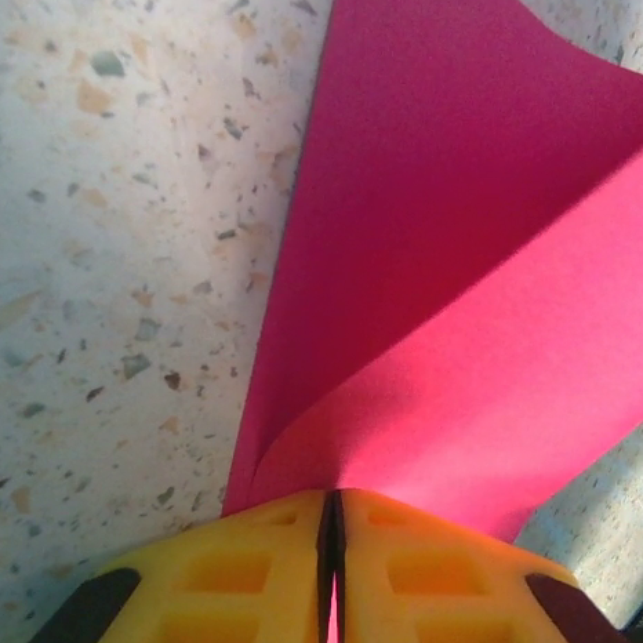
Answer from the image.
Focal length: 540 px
Q: Where does the paper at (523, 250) sit laterally compared with the fingertips? Report lengths in centimetres. No need to be exact.
A: Right 4 cm
Q: In gripper-forward terms, how far away is the paper from the tips? Report lengths in centimetres. No need to be exact.
A: Roughly 3 cm
Q: Is it an upward or downward move in the gripper's image to point at the paper?
A: Up
